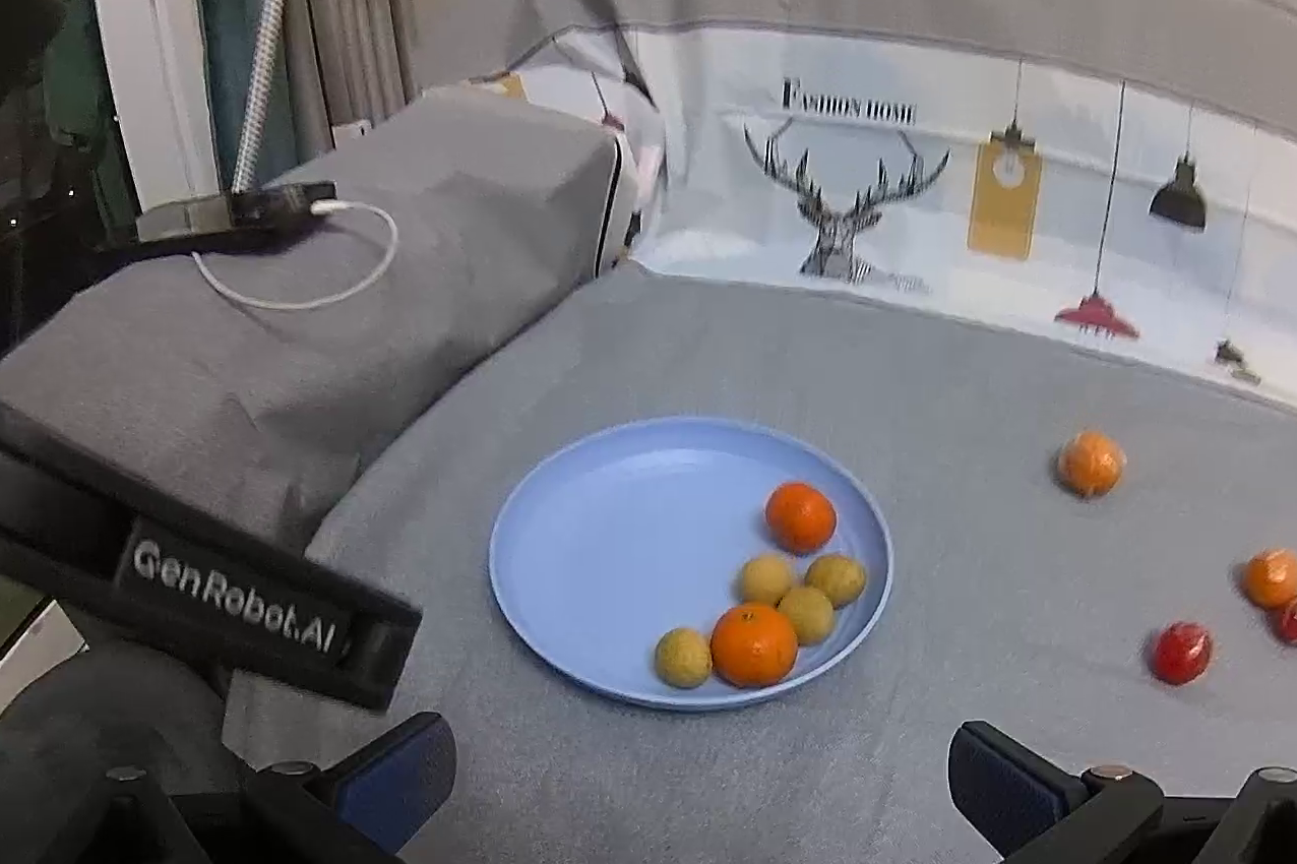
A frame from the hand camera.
Input: How wide should I open the fingers to get around the orange near (753, 641) (cm)? Digits only.
Output: 3.7
Input: how far is the orange near (753, 641) from the red fruit near (1182, 651) in real life
Answer in cm. Digits only.
Output: 21.7
Input: depth of the orange near (753, 641)
Answer in cm. Digits only.
Output: 32.2
Input: distance camera the red fruit near (1182, 651)
Answer in cm. Digits only.
Output: 32.1
